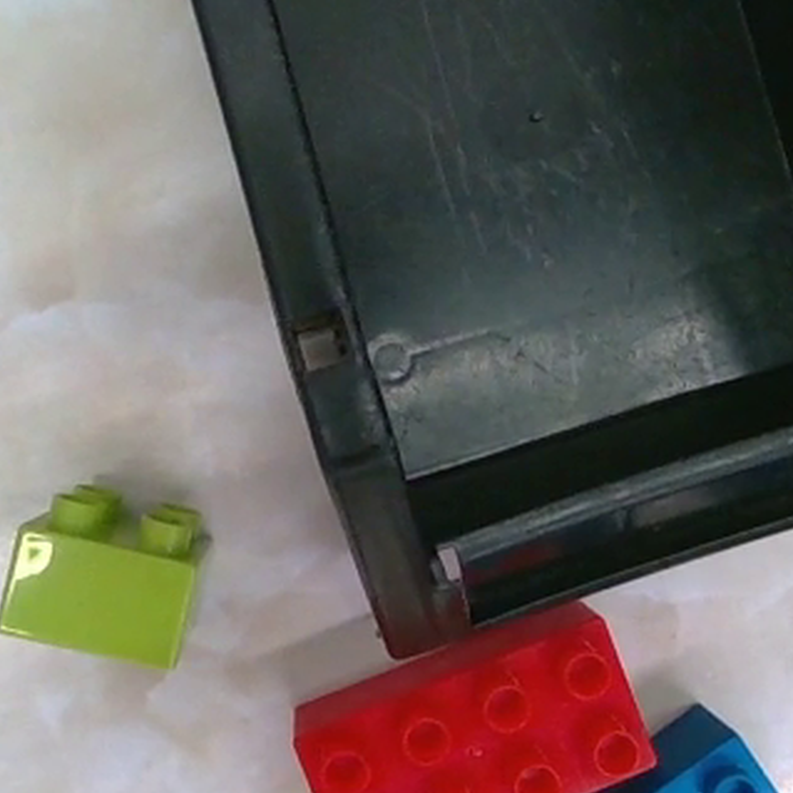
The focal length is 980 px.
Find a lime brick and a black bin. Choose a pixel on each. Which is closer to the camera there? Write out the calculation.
Lime brick: pixel (105, 577), depth ≈ 16.8 cm
Black bin: pixel (540, 167), depth ≈ 20.1 cm
Comparison: 16.8 < 20.1
Closer: lime brick
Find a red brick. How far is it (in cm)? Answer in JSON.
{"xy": [471, 769], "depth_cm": 18.4}
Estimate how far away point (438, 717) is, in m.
0.183
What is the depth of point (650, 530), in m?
0.166
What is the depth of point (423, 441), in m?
0.199
